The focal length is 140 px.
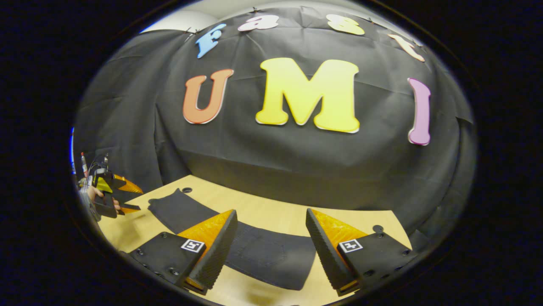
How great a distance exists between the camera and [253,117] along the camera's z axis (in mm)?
574

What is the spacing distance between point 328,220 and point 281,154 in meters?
0.472

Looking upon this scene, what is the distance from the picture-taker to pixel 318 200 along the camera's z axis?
578 mm

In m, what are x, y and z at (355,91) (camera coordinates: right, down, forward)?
(0.334, -0.295, 0.420)

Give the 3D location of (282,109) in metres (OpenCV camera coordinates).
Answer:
(0.043, -0.217, 0.536)

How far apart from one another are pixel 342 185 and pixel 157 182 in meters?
1.103

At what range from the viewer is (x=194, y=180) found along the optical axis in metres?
0.762

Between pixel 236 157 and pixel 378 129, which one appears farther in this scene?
pixel 236 157

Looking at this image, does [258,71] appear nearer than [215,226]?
No

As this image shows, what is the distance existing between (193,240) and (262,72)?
67.1 cm

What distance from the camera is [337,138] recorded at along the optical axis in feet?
1.603

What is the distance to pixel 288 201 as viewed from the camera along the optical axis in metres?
0.630

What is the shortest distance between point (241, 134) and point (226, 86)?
302mm

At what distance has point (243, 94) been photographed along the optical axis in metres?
0.561

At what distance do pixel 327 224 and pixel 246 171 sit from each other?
57.2 cm

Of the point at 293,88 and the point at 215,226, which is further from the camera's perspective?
the point at 293,88

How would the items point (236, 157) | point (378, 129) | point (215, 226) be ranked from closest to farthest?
point (215, 226) → point (378, 129) → point (236, 157)

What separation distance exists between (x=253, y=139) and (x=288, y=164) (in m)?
0.194

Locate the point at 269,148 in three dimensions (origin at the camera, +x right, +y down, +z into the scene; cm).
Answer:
(-1.1, -3.8, 58.1)

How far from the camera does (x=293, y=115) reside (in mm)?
528

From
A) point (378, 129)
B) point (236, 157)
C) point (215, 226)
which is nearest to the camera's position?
point (215, 226)

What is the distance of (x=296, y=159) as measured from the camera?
0.561 m

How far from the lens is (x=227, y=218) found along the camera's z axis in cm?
11.7
